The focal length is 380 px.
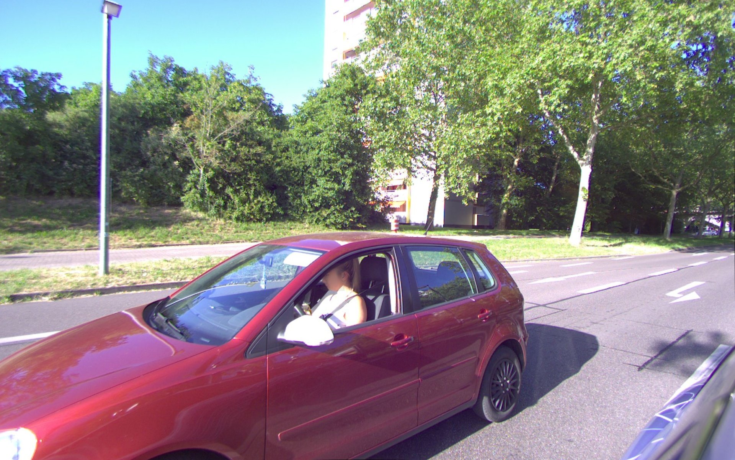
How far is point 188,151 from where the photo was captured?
62.7 ft

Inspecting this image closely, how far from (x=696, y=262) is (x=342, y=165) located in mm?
17997

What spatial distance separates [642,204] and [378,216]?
4065 centimetres

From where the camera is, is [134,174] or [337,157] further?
[337,157]

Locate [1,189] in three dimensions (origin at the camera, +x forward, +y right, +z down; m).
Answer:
(16.81, -15.97, -1.56)

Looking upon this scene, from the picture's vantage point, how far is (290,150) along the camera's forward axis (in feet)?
74.6

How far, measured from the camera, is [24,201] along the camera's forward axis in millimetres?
16624

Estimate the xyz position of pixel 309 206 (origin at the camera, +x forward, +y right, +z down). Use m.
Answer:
(21.75, -3.02, -1.05)

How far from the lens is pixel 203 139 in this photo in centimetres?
1942

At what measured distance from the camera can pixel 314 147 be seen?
23360 mm

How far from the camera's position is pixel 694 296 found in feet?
27.9

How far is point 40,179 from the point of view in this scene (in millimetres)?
17092

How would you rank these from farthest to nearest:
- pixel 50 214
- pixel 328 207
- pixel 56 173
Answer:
1. pixel 328 207
2. pixel 56 173
3. pixel 50 214

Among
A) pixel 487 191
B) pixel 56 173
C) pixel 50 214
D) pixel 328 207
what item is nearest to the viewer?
pixel 50 214

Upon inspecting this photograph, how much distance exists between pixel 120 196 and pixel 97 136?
311 centimetres

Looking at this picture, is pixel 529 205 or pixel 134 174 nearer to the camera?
pixel 134 174

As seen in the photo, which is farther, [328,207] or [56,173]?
[328,207]

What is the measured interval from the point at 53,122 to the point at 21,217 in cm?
799

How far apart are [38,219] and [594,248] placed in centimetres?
2660

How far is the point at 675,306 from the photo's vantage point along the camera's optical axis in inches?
292

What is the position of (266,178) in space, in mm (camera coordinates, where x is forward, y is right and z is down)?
(21634, -5466, -2584)

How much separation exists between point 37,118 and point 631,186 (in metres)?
61.8

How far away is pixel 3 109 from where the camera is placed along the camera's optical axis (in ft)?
53.2
